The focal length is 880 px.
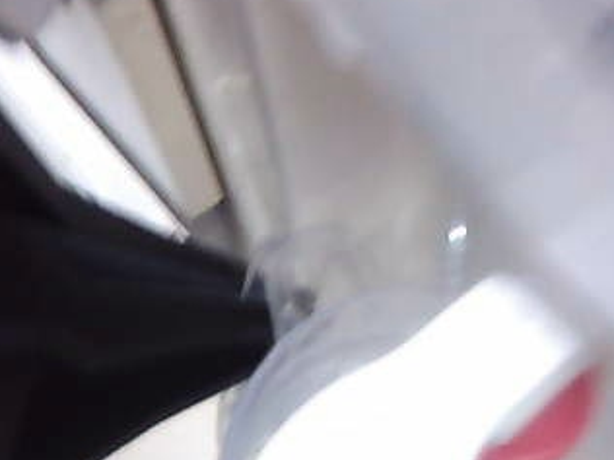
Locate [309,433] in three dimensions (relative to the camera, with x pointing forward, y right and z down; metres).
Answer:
(0.096, 0.000, 0.023)

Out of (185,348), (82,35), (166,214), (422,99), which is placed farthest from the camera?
(166,214)

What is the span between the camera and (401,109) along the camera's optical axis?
0.103 metres

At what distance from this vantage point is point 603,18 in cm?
6.7

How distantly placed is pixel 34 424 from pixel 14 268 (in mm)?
33

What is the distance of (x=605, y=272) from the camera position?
0.275ft

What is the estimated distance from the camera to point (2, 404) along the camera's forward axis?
13.4 cm

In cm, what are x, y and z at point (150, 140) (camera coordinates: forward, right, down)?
(36.0, -6.2, -3.5)

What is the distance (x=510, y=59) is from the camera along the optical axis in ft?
0.259

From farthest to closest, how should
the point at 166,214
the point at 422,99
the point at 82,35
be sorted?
the point at 166,214
the point at 82,35
the point at 422,99

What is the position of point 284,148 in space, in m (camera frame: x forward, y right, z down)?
(0.162, -0.004, -0.015)

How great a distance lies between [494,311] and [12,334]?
0.072 m

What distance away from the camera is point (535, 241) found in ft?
0.304

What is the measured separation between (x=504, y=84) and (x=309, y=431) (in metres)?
0.042

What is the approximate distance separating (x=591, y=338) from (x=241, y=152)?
0.954 ft

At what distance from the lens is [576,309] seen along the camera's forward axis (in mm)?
96

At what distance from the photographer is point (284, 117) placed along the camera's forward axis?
153 millimetres

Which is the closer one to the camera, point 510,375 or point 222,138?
point 510,375

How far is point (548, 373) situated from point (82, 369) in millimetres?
82

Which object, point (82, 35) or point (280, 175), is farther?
point (82, 35)

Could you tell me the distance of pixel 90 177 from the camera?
431 millimetres

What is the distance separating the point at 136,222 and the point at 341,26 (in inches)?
3.55

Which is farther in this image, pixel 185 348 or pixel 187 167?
pixel 187 167
